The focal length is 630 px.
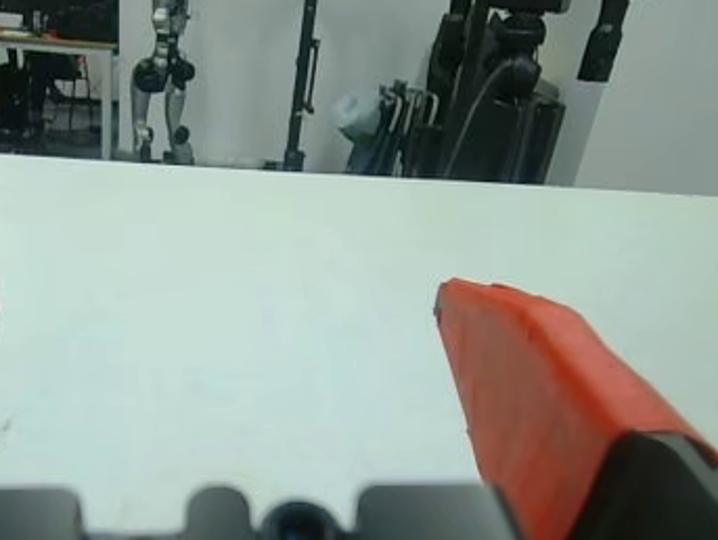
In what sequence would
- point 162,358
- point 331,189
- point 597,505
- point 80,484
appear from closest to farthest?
point 597,505, point 80,484, point 162,358, point 331,189

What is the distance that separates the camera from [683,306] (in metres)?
0.448

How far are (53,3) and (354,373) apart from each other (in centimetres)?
345.1

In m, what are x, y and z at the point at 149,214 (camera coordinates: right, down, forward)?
(-0.160, -0.045, 0.476)

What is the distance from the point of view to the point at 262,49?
281.3cm

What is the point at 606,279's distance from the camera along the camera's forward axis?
1.572ft

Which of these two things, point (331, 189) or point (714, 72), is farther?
point (714, 72)

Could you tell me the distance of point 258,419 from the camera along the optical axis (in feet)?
0.771

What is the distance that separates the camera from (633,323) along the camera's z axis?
407mm

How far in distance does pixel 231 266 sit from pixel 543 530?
1.058 feet

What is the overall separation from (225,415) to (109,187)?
0.378 metres

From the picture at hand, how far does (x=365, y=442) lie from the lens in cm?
23.4

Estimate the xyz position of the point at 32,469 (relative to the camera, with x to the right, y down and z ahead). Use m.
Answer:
(-0.103, 0.063, 0.180)

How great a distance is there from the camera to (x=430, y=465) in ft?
0.750

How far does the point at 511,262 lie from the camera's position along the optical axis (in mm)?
488

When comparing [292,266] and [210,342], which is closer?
[210,342]

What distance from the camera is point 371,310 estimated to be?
1.185 ft

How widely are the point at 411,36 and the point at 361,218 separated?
258.7 centimetres

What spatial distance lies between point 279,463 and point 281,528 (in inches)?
6.45

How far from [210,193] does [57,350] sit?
0.320 metres

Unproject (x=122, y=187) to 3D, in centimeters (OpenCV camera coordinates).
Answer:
(-20.9, -7.7, 54.8)

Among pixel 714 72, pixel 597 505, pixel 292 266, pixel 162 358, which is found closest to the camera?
pixel 597 505
